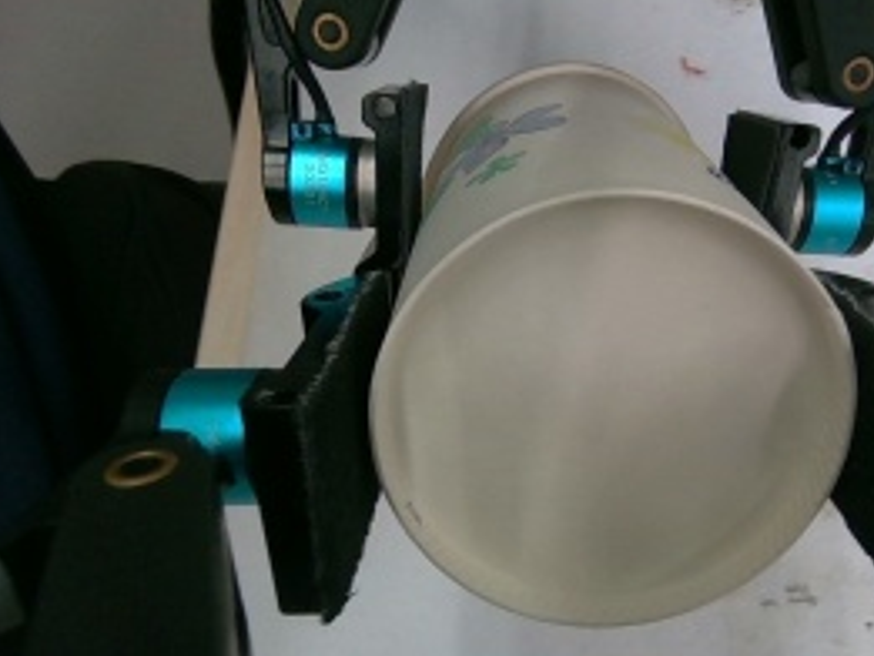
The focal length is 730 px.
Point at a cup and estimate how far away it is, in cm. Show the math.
Location: (611, 406)
Opposite edges: (400, 519), (758, 216)
Apparent span = sqrt((758 - 400)^2 + (519 - 216)^2) = 469 px
Physical span: about 5.3 cm
Depth = focal length * physical span / apparent span = 730 * 5.3 / 469 = 8.2 cm
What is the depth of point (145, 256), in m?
0.333
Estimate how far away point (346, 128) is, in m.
0.250
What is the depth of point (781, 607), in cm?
20.3
